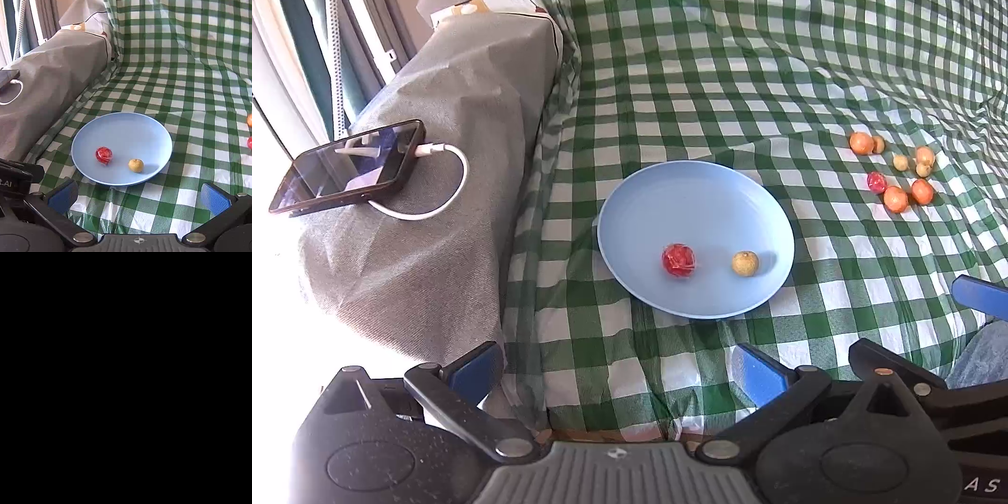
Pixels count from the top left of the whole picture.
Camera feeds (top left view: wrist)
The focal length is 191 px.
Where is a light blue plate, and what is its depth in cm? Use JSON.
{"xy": [126, 130], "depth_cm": 42.3}
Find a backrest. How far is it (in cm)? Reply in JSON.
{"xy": [218, 30], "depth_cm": 55.9}
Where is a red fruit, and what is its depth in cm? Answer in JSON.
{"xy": [104, 155], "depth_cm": 34.3}
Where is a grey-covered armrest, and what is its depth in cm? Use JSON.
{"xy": [39, 89], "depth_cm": 36.7}
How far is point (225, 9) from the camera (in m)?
0.510
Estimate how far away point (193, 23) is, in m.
0.575
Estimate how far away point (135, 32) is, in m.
0.640
